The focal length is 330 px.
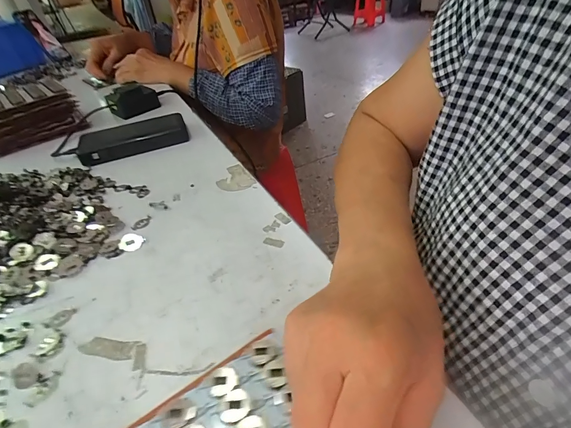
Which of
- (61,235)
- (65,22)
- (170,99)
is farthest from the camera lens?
(65,22)

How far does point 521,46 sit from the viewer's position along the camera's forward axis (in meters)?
0.190

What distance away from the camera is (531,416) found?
177 millimetres

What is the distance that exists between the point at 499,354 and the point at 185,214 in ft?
0.974

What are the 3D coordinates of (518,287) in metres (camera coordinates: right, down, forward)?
(0.128, 0.040, 0.180)

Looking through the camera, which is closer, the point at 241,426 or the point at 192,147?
the point at 241,426

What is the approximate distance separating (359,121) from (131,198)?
27.5cm

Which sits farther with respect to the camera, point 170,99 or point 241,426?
point 170,99

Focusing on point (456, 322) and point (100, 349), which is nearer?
point (456, 322)

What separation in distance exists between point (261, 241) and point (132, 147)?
283 millimetres

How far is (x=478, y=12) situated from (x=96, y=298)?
14.01 inches

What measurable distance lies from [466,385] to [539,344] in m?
0.057

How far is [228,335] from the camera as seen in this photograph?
0.780 feet

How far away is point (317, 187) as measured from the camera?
1656mm

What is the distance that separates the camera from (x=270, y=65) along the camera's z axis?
2.224 feet

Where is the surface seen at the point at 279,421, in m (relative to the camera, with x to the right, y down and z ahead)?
(-0.003, 0.119, 0.189)

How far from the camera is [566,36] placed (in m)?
0.169

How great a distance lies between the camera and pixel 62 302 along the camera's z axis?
0.276 m

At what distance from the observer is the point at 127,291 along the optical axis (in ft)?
0.918

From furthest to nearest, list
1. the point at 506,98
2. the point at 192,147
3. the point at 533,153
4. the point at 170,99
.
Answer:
the point at 170,99 → the point at 192,147 → the point at 506,98 → the point at 533,153

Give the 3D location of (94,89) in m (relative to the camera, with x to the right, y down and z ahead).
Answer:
(-0.451, -0.293, 0.773)

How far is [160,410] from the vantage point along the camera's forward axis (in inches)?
7.80

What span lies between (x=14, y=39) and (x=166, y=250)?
988 mm
